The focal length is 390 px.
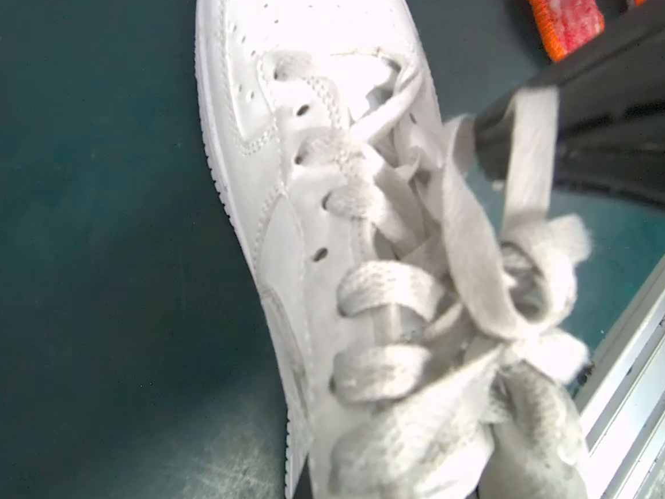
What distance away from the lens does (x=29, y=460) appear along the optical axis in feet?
0.449

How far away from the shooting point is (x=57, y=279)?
0.472 ft

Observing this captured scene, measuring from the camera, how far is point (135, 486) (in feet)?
0.477

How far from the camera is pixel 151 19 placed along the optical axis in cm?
16.0

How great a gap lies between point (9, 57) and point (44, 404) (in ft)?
0.386

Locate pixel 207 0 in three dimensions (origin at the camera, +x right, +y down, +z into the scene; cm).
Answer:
(-4.8, -8.9, 15.1)

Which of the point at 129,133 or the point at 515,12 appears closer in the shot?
the point at 129,133

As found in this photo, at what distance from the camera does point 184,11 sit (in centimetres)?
16.5

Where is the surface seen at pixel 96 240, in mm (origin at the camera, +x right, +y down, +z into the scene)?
(-89, -3, 149)

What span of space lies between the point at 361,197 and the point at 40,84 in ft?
0.428

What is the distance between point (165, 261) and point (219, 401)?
5.7 centimetres

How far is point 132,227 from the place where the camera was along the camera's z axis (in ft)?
0.501

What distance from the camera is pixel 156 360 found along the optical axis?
151mm

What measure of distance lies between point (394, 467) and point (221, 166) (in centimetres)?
11.4

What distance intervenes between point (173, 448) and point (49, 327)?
61 mm

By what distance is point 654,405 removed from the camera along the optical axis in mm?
229

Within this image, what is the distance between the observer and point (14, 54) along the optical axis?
0.145 meters

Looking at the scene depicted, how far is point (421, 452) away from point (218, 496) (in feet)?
0.376

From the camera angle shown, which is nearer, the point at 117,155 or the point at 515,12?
the point at 117,155

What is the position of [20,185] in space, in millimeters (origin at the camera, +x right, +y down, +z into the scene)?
(-112, -22, 143)
